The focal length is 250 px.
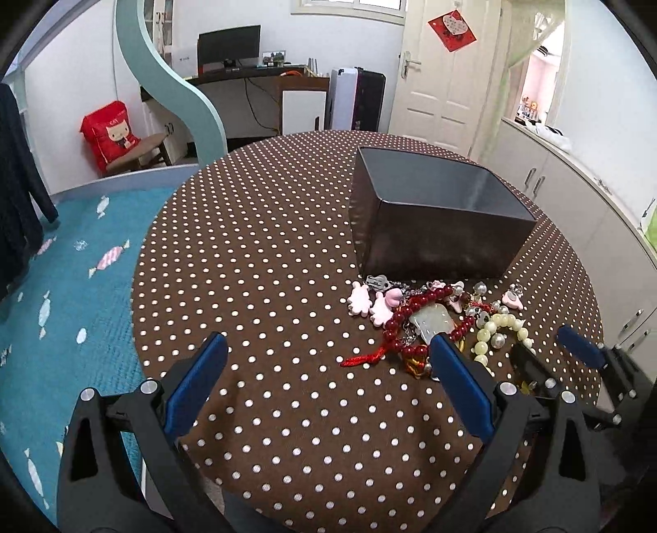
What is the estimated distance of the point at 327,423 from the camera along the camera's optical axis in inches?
4.57

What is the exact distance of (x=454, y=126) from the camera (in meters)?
1.82

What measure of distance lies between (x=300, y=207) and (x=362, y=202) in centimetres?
8.6

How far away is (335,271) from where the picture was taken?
193 millimetres

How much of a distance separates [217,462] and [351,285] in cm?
14.8

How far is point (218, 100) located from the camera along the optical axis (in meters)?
1.71

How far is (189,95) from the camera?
0.53m

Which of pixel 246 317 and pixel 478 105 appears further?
pixel 478 105

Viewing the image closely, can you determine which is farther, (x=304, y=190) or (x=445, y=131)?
(x=445, y=131)

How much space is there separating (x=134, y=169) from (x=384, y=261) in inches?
65.63

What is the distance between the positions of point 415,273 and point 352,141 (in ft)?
1.01

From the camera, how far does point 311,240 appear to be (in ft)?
0.71

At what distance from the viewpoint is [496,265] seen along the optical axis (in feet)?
0.62

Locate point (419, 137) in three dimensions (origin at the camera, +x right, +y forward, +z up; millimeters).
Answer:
(813, 1939, 1132)

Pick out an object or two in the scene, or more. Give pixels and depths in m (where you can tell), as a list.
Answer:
- blue bed (70, 287)
- red bead bracelet (415, 324)
- open black box (435, 213): 0.149 m
- monitor (230, 45)
- round table (267, 267): 0.191 m

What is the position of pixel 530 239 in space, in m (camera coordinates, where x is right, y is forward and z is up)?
(0.267, 0.254, 0.033)

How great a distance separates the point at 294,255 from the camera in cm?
20.1

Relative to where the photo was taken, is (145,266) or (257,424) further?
(145,266)
